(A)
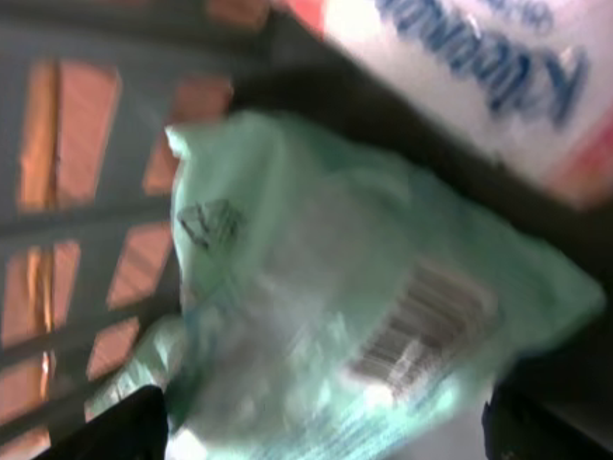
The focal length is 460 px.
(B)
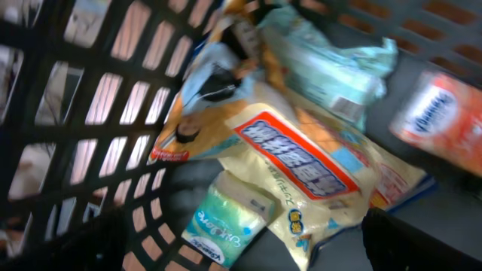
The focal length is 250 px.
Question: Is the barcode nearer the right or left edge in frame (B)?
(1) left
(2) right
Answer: 2

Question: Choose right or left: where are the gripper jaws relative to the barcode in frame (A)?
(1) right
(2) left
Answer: 2

